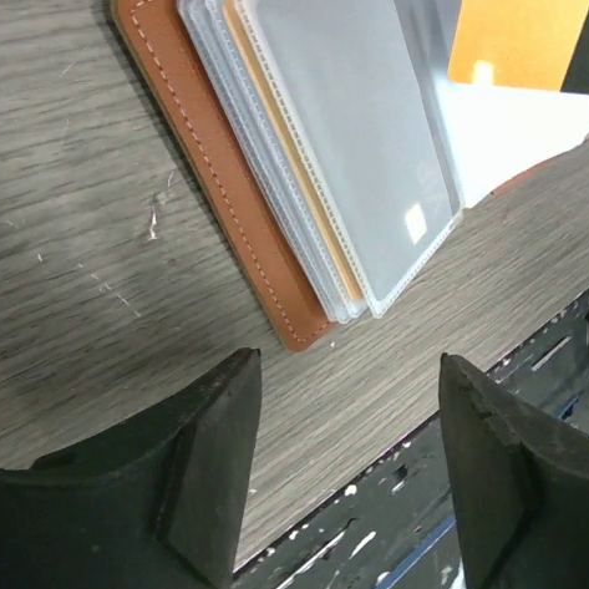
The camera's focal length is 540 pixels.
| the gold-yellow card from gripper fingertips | 4.1 in. |
